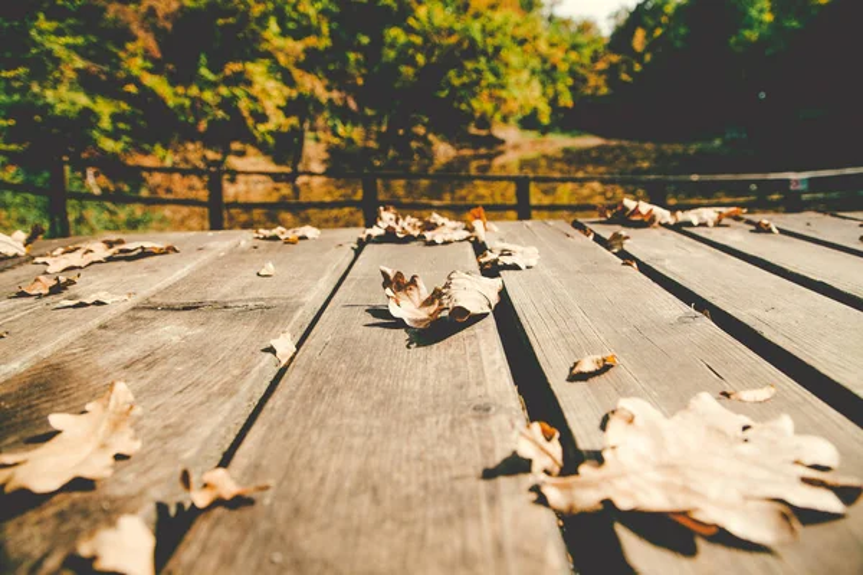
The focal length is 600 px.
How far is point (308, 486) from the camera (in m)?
0.249
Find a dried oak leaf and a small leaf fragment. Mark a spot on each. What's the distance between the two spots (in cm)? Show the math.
Dried oak leaf: pixel (706, 470), depth: about 25.6 cm
Small leaf fragment: pixel (217, 488), depth: about 24.4 cm
Difference across the image: about 20.5 cm
Depth difference = 25.6 - 24.4 = 1.2 cm
Distance = sqrt(difference across the image^2 + depth difference^2) = sqrt(20.5^2 + 1.2^2) = 20.5 cm
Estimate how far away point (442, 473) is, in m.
0.255
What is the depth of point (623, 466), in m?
0.253
